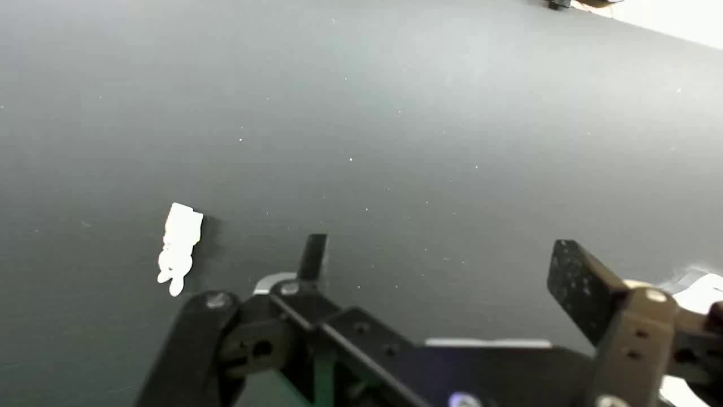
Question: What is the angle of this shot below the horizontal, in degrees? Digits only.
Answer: 77

